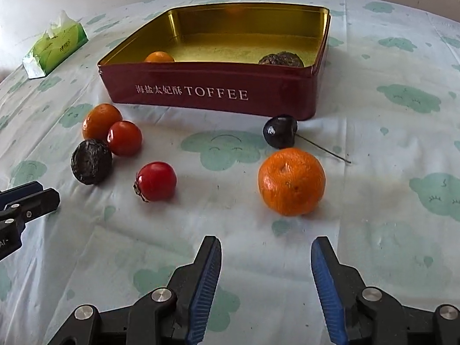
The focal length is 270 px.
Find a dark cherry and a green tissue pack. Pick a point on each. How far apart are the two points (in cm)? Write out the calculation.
Dark cherry: pixel (279, 131), depth ≈ 19.6 cm
Green tissue pack: pixel (55, 46), depth ≈ 36.6 cm
Offset across the image ≈ 48.4 cm
Depth offset = 36.6 - 19.6 = 17.0 cm
Distance = sqrt(offset across the image^2 + depth offset^2) = sqrt(48.4^2 + 17.0^2) = 51.3 cm
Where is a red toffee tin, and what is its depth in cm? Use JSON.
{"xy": [214, 93], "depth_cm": 22.6}
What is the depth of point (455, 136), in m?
0.210
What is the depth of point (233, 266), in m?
0.153
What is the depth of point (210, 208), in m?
0.179
